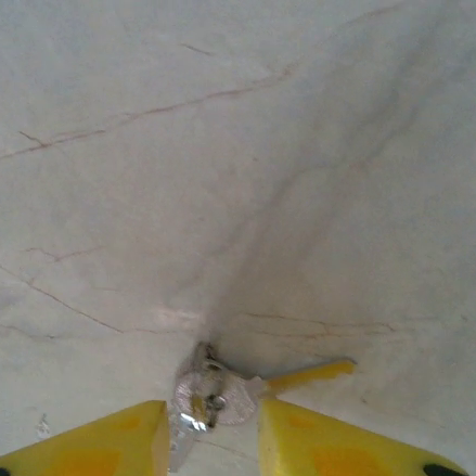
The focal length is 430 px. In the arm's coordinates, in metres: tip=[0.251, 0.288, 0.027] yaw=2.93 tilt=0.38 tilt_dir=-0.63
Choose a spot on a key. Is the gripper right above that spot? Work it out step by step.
Key: at (213, 391)
Spot straight below the gripper: (229, 390)
Error right in the image ≈ -0.004 m
Error up in the image ≈ 0.000 m
Image right, in the arm's axes = (cos(yaw), sin(yaw)) = (cos(2.93), sin(2.93)) = (-0.978, 0.210)
Image up, in the arm's axes = (-sin(yaw), cos(yaw)) = (-0.210, -0.978)
Move = error right × image right + error up × image up = -0.004 × (-0.978, 0.210) + 0.000 × (-0.210, -0.978) = (0.004, -0.001) m
Goal = tip + move = (0.251, 0.288) + (0.004, -0.001) = (0.255, 0.287) m
Length of the move = √(0.004² + (-0.001)²) = 0.004 m
Lined up (within 0.02 m)? 0.004 < 0.02, so yes
